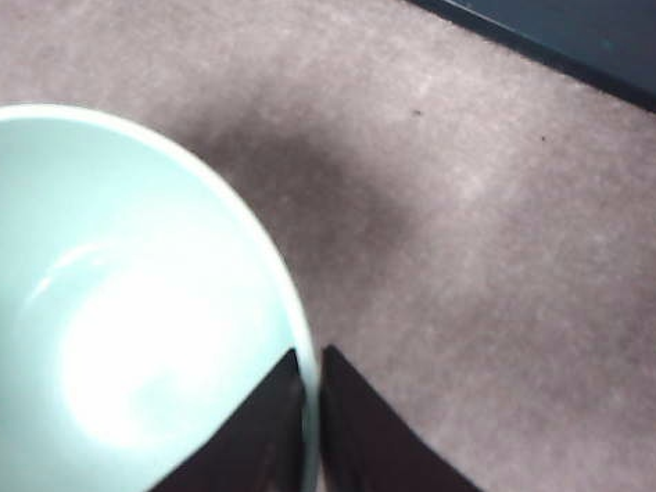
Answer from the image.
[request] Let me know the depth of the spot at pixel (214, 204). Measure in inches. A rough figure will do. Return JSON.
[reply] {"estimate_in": 5}
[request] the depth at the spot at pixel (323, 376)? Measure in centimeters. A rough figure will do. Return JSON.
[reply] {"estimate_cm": 11}
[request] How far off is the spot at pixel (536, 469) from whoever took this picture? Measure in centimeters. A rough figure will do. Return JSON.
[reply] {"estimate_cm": 16}
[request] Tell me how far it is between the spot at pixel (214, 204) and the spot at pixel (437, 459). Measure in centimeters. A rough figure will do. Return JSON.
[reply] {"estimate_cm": 7}
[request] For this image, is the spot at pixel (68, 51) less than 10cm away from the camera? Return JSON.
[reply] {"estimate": false}
